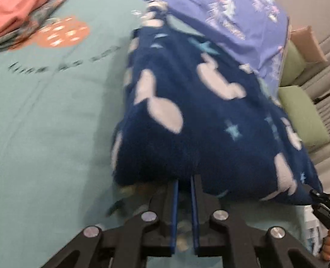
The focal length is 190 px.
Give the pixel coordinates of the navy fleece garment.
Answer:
(206, 124)

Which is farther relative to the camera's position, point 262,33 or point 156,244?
point 262,33

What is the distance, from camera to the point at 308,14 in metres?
0.970

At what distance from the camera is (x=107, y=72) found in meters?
0.218

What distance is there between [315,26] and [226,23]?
112.4 centimetres

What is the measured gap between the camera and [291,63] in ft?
3.758

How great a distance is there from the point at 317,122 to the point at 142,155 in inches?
52.91

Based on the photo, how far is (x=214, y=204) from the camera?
0.286 feet

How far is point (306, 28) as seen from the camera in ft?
3.083

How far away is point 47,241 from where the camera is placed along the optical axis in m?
0.104

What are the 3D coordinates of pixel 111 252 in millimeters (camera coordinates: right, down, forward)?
(-24, 49, 64)

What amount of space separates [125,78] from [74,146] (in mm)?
107

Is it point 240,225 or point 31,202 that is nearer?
point 240,225

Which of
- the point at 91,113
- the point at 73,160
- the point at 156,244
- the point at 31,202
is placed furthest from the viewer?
the point at 91,113

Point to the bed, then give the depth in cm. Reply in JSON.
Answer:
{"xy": [26, 130], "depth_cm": 13.9}

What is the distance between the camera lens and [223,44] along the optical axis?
0.778 metres

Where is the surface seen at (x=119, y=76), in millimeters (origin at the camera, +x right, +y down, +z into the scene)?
(-59, -74, 225)

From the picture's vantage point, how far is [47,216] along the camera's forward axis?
115mm

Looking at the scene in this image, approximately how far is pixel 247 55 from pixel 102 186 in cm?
100.4
